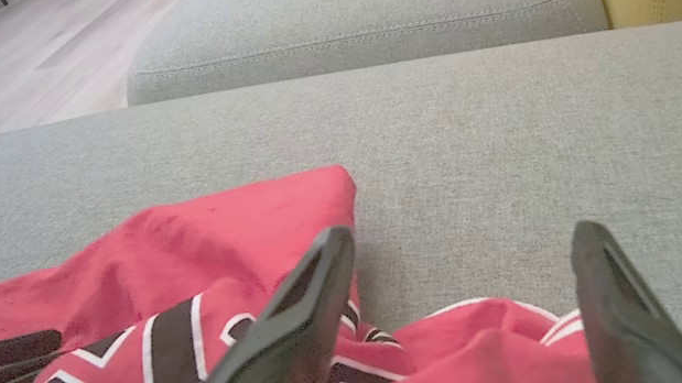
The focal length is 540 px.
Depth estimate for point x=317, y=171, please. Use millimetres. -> Around 248 mm.
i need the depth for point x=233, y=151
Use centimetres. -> Around 36.4 cm.
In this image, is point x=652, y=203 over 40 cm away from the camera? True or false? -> False.
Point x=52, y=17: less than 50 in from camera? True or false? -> False.
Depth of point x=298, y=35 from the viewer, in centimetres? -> Around 60.5 cm.
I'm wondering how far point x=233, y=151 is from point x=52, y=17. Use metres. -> Around 2.393 m.
